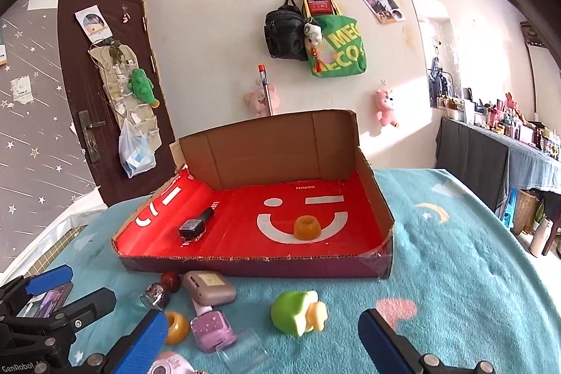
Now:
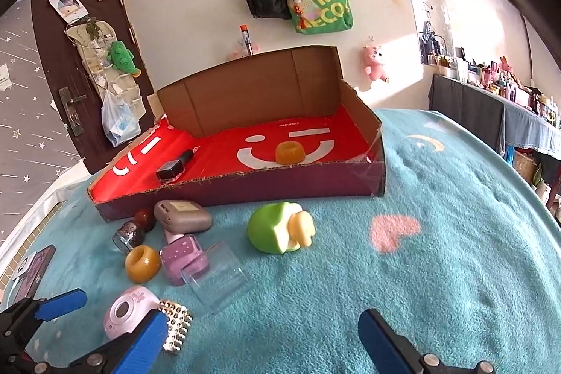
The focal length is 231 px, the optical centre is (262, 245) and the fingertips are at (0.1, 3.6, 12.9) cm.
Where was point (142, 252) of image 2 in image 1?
[172, 319]
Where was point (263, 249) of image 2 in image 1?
[283, 330]
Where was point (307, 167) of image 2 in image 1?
[325, 258]
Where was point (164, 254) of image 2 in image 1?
[195, 324]
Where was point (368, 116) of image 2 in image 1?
[382, 207]
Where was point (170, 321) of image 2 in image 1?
out of view
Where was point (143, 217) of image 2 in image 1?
[170, 280]
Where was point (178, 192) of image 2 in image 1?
[206, 265]
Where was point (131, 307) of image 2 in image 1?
[167, 372]
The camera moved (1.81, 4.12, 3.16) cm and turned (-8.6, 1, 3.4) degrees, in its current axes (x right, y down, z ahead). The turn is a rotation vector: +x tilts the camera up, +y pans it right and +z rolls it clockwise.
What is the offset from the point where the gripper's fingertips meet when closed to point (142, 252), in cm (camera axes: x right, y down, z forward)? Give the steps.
Match in image 1: (172, 319)
Lens distortion: too large to triangulate
Depth by eye ≈ 19.5 cm
Right of the camera ≈ -11.2 cm
Down from the camera ≈ 0.7 cm
From the fingertips = (right, down, depth) − fingertips = (-11.2, 0.7, 19.5) − (0.1, 3.6, 12.9) = (-11.3, -2.9, 6.6) cm
Would closing now pinch that exact spot? no
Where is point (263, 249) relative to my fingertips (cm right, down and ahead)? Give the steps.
Match in image 1: (283, 330)
Lens distortion: too large to triangulate
Depth by eye ≈ 17.0 cm
Right of the camera = (x − centre x) × depth ÷ focal length = (263 − 262) × 17.0 ÷ 231 = 0.1 cm
Down from the camera = (y − centre y) × depth ÷ focal length = (249 − 245) × 17.0 ÷ 231 = 0.3 cm
From the fingertips = (right, down, depth) − fingertips = (0.1, 0.3, 17.0) − (0.1, 3.6, 12.9) = (0.0, -3.3, 4.1) cm
Would closing now pinch that exact spot? no
